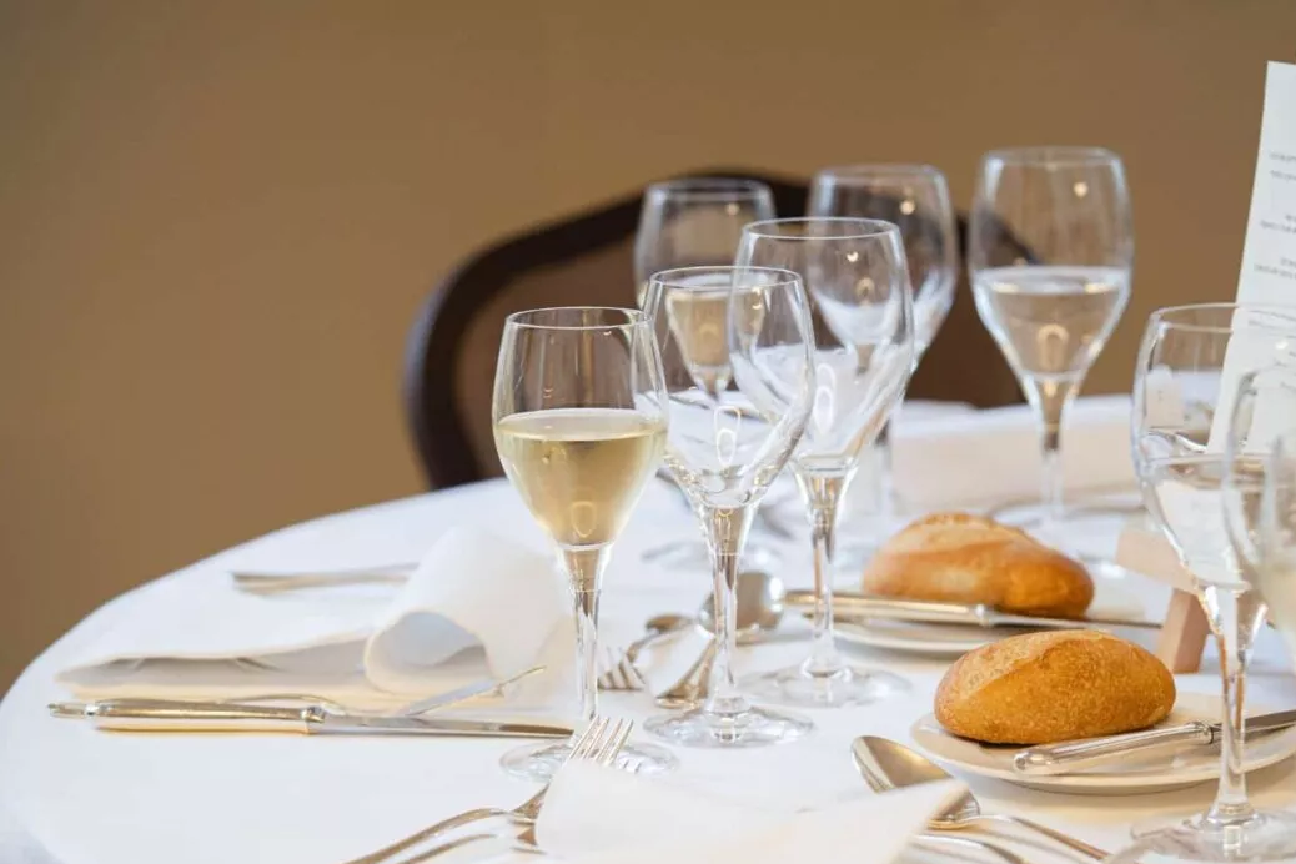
Measured along its longest side, the dinner knife seen at (289, 721) is about 0.2 metres.
The depth at the dinner knife seen at (289, 721) is 1.3 metres.
